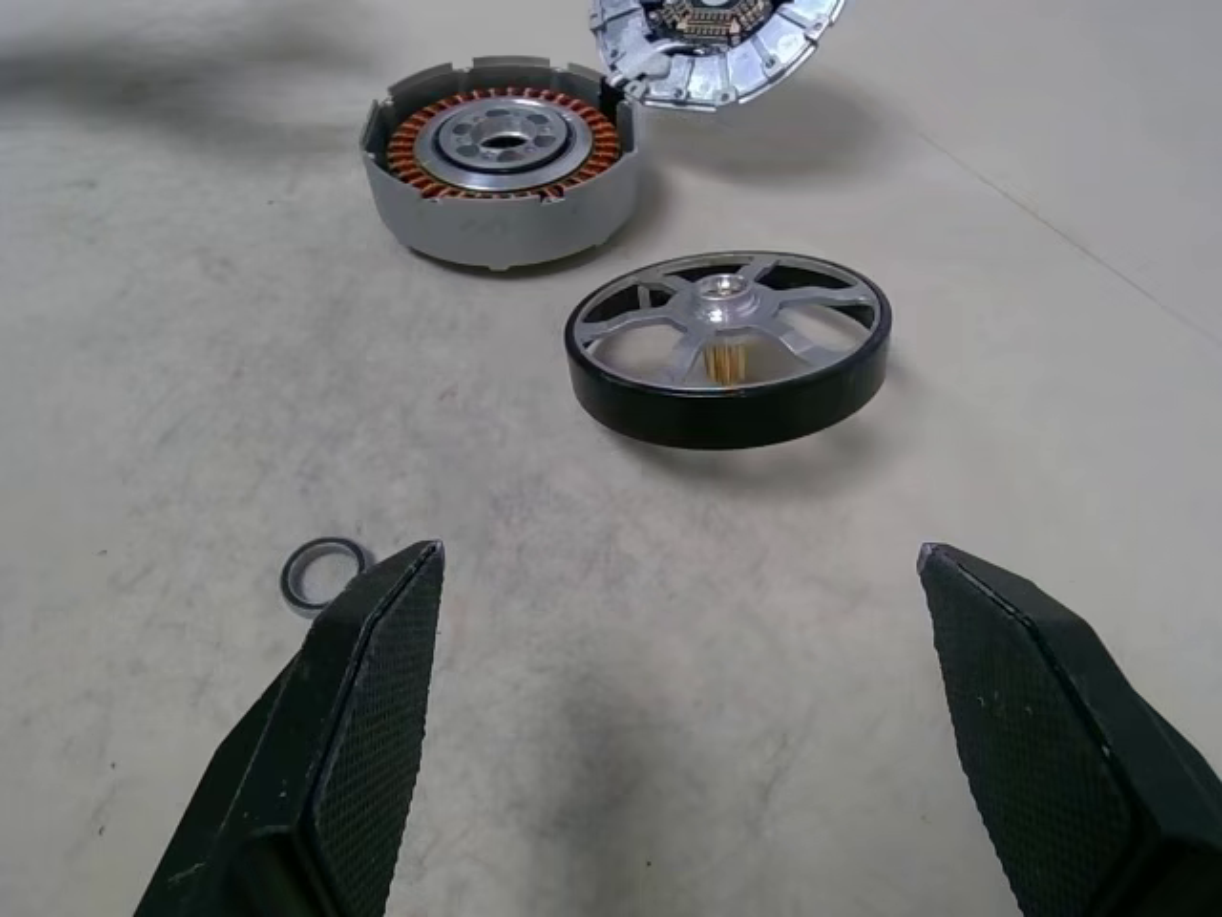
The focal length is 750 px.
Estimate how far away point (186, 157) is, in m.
0.267
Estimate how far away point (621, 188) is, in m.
0.226
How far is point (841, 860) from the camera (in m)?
0.126
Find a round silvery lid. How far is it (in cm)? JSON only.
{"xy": [701, 56], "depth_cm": 23.9}
